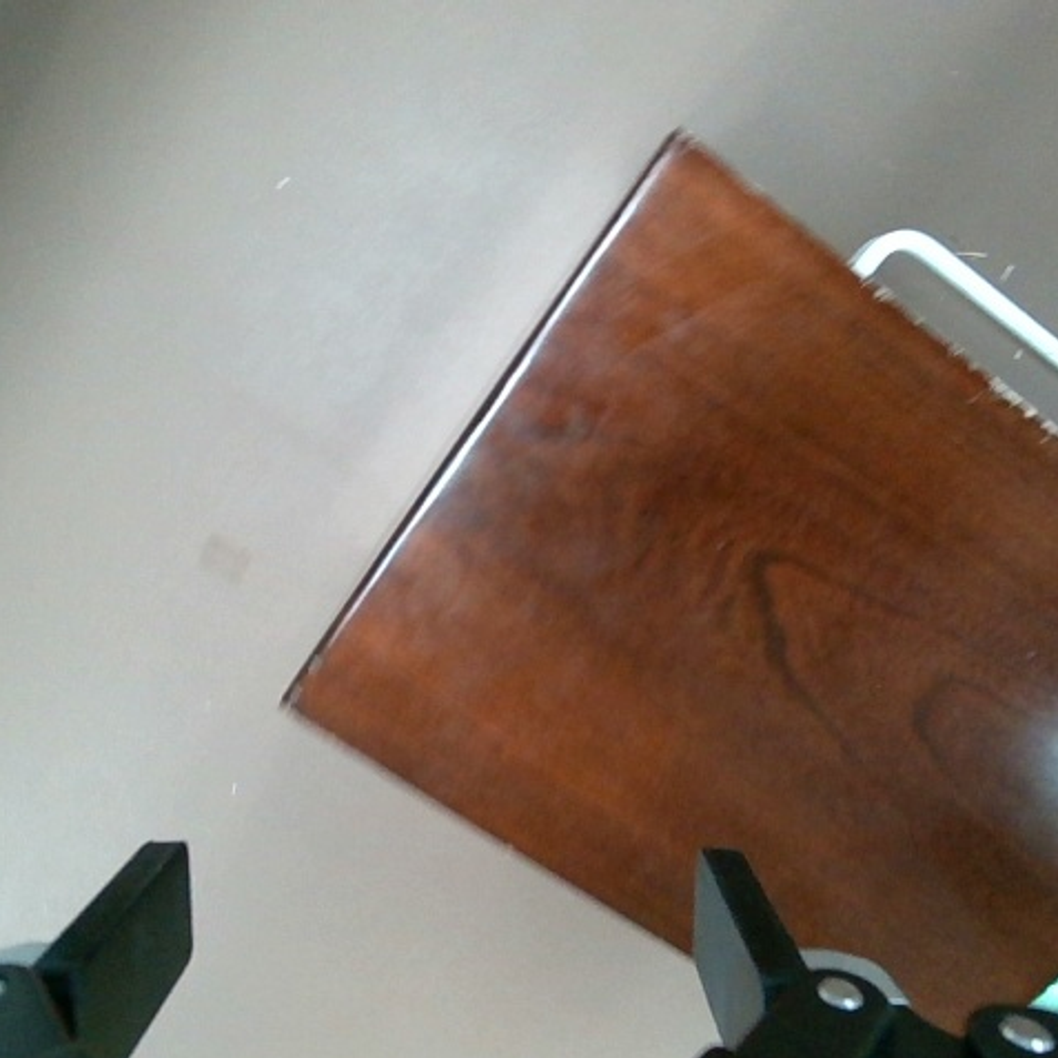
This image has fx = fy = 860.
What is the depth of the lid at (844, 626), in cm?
33.8
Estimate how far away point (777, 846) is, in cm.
35.2
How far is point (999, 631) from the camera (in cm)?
32.3
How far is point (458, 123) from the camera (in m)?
0.474
